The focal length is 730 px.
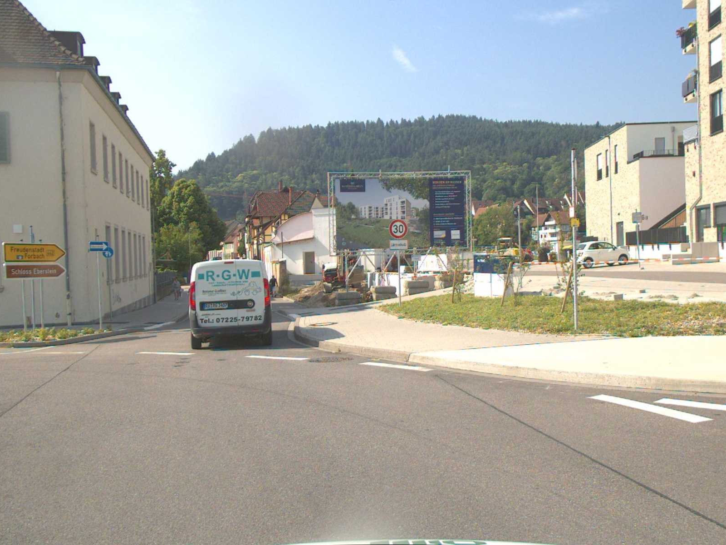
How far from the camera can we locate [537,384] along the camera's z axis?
936 centimetres

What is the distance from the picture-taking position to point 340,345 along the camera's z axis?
48.1 ft

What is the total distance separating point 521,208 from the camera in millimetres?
25232

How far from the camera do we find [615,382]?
9.12m

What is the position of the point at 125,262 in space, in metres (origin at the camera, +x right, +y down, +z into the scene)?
(-11.64, -0.47, 36.29)

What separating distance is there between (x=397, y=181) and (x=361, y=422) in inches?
1046

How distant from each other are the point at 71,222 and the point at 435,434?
22392 millimetres

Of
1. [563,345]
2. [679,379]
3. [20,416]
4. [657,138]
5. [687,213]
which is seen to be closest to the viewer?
[20,416]

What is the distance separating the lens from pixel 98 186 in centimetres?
2881

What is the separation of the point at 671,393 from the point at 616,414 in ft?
4.68

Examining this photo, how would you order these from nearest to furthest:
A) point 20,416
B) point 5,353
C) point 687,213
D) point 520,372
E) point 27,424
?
1. point 27,424
2. point 20,416
3. point 520,372
4. point 5,353
5. point 687,213

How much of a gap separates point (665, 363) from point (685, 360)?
10.5 inches

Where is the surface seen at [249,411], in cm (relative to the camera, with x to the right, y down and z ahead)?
(-121, 141, 787)

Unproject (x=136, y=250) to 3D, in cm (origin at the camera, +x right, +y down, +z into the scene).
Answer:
(-1252, -115, 4106)

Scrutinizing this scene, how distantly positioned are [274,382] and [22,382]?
3914 millimetres

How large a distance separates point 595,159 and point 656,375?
6769 centimetres

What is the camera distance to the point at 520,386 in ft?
30.0

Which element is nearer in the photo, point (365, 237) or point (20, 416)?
point (20, 416)

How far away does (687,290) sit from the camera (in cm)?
1861

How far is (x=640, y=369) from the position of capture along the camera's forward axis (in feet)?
29.9

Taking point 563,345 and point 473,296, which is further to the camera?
point 473,296

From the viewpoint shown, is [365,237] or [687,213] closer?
[365,237]

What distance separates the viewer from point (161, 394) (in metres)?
9.08
